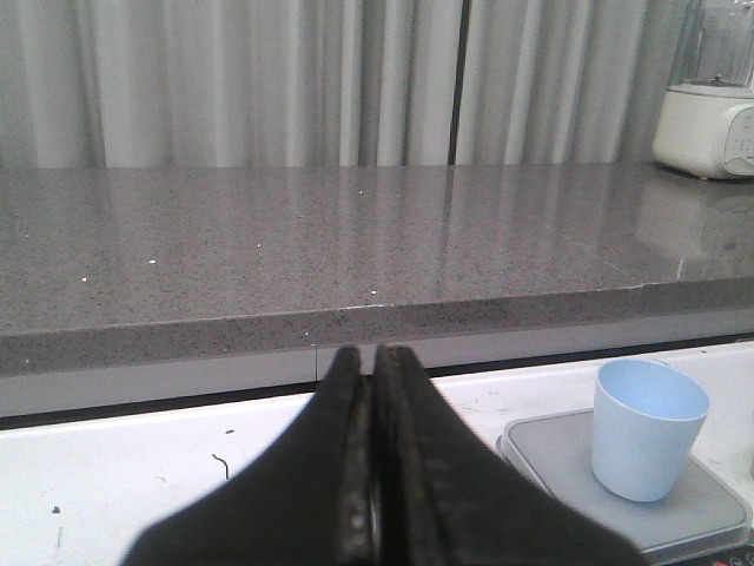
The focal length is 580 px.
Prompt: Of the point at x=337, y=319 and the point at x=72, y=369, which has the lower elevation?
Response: point at x=72, y=369

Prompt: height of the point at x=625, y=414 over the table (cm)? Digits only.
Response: 11.8

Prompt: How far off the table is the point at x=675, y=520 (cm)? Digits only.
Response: 3.9

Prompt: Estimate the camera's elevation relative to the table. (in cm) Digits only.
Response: 35.8

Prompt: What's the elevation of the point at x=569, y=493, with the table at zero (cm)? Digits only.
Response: 3.9

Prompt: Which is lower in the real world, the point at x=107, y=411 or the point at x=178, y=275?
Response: point at x=107, y=411

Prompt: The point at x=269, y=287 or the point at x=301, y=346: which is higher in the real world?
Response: point at x=269, y=287

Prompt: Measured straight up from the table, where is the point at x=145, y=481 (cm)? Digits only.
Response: 0.0

